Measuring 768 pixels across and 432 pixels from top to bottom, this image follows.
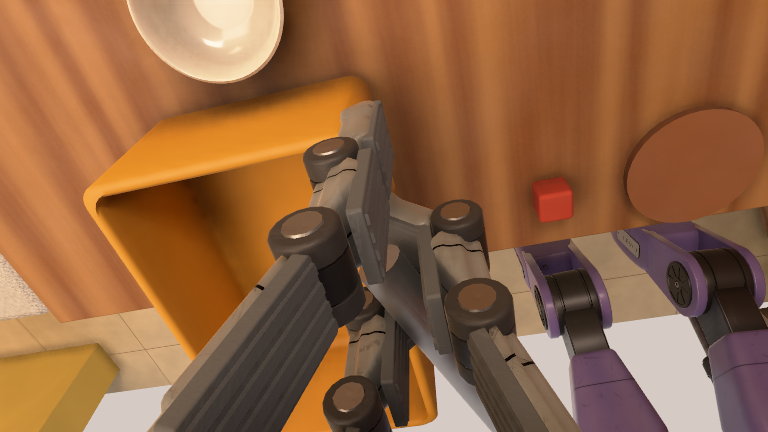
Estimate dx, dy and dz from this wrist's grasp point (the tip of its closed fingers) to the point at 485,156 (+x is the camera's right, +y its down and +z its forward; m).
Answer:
(0.060, -0.042, 0.155)

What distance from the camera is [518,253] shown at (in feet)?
2.78

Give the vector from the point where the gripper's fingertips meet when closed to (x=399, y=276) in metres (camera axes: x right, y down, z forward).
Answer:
(-0.002, 0.014, -0.025)

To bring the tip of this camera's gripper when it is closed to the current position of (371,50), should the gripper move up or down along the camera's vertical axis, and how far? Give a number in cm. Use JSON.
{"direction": "up", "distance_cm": 9.8}

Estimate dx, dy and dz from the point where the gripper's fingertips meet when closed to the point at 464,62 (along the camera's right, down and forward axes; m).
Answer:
(0.041, -0.092, 0.122)

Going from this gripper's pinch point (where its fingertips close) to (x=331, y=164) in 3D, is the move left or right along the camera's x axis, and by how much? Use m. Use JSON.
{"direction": "left", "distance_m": 0.019}

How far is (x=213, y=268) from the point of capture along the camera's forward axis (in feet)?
1.07

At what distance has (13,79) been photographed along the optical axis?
0.29m

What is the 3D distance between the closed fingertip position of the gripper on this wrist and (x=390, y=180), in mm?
22

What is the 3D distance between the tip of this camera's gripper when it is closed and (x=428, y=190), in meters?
0.17

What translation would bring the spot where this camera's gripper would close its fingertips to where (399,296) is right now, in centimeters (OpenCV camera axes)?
(-0.2, 1.9, -2.3)

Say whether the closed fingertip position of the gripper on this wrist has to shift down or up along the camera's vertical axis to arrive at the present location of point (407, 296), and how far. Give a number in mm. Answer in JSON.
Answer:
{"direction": "down", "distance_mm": 20}

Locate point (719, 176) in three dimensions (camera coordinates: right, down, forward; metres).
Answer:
(0.217, -0.026, 0.307)

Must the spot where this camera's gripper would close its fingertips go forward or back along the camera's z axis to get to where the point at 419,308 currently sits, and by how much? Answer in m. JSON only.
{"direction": "back", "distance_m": 0.020}

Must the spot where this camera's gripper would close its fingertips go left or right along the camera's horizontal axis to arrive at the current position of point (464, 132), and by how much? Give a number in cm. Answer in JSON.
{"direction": "right", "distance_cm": 4.5}

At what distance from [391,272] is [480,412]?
2.57 inches

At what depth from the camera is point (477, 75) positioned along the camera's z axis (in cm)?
28.0

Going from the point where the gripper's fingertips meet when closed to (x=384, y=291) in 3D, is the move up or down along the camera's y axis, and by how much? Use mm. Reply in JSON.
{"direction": "down", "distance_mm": 18}
